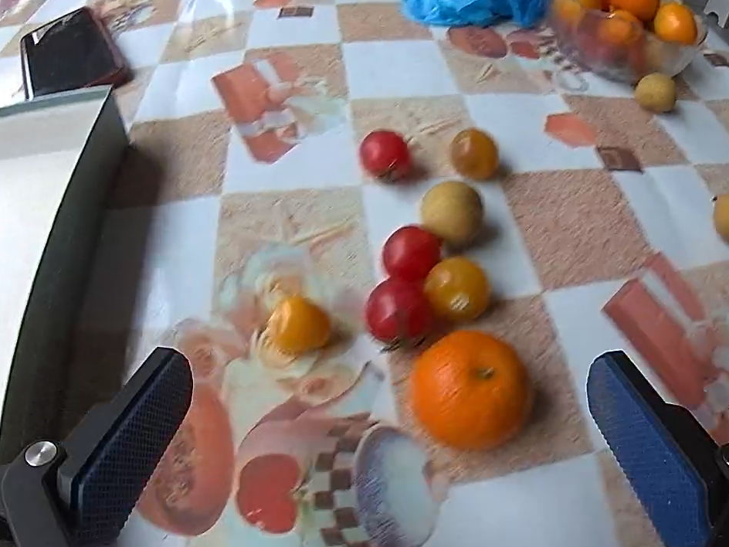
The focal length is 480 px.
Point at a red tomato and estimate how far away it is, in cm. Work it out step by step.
Location: (414, 249)
Edge pixels: (386, 241), (433, 265)
Span in pixels = √((433 − 386)² + (265 − 241)²) = 53 px
True span ≈ 1.9 cm
Distance from the camera = focal length × true span ÷ span in pixels = 480 × 1.9 ÷ 53 = 17.2 cm
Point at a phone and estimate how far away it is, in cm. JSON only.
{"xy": [66, 55], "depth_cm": 28.5}
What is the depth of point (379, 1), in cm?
34.8
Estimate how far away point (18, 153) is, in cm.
21.8
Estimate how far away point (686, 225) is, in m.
0.207
